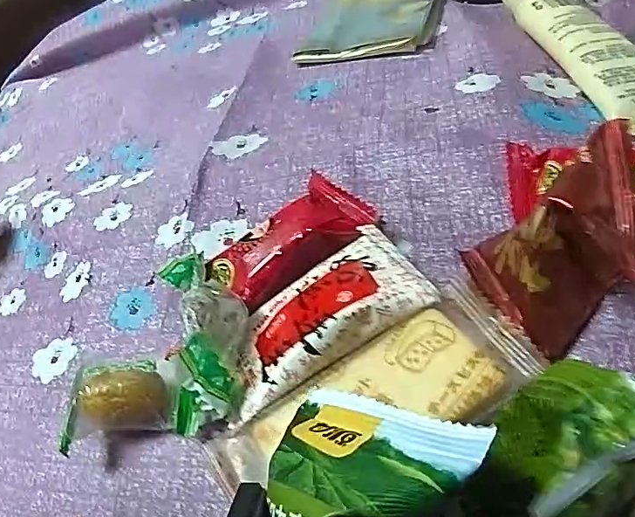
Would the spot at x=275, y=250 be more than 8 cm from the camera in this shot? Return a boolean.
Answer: True
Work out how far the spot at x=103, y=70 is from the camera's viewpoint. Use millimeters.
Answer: 444
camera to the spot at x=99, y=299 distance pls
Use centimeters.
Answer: 21.5
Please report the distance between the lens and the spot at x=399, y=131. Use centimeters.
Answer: 22.7
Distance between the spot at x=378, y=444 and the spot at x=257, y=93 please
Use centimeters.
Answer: 24.4
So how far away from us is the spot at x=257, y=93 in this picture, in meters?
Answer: 0.298
